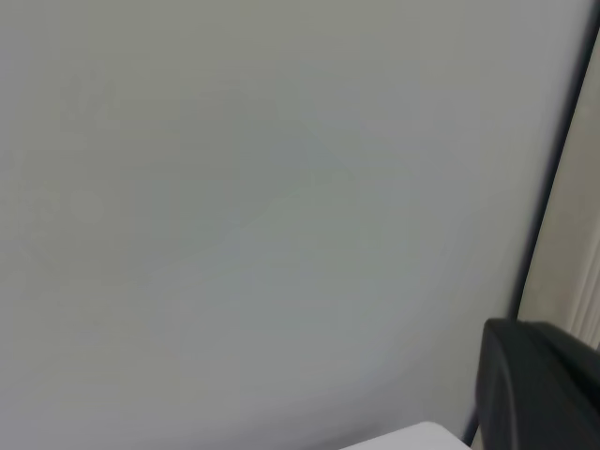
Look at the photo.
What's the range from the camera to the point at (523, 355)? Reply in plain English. From the viewpoint of this photo, the point at (523, 355) is 10.6 cm away.
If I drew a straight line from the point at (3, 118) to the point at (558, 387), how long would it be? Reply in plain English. Going straight from the point at (3, 118) to the point at (558, 387) covers 44.5 cm.
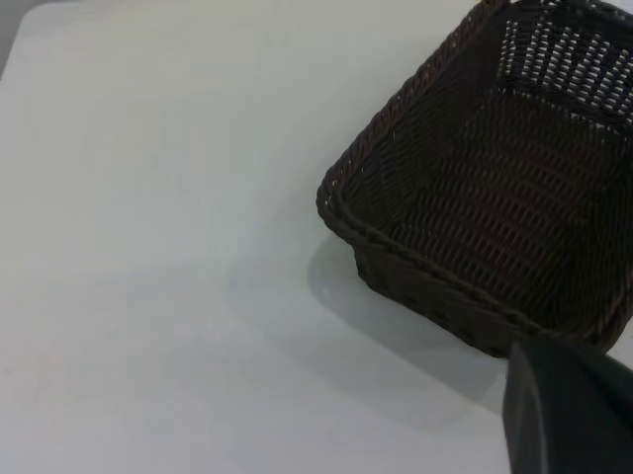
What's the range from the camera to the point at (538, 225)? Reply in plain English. From the viewpoint of this photo, the point at (538, 225) is 49.9 cm away.
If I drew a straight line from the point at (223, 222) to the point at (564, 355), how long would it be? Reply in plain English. Going straight from the point at (223, 222) to the point at (564, 355) covers 42.7 cm.
